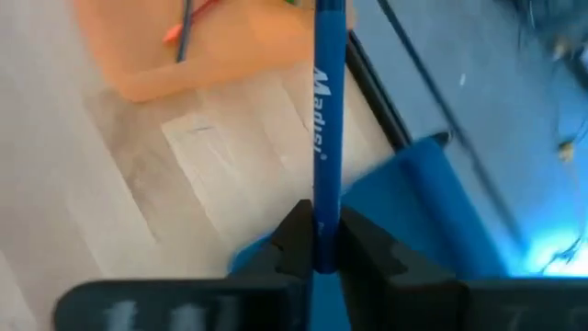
How far does the camera sit from point column 277, row 107?
A: 330 mm
B: 612 mm
Answer: A: 330 mm
Taking the blue pencil at column 326, row 120 as the closer one, how much farther is point column 69, row 108?
A: 69 mm
B: 174 mm
C: 109 mm
Answer: B: 174 mm
Camera-to-point column 378, row 15 range?
A: 1613 mm
B: 789 mm
Answer: A: 1613 mm
Judging from the image, how far is the blue pencil at column 326, row 120 from point column 69, row 108?
A: 140 mm
B: 267 mm
C: 73 mm
D: 38 mm
Answer: B: 267 mm
What depth does the camera see point column 535, row 160 at?
A: 7617 mm
B: 967 mm
C: 1924 mm
D: 3828 mm
Answer: C: 1924 mm
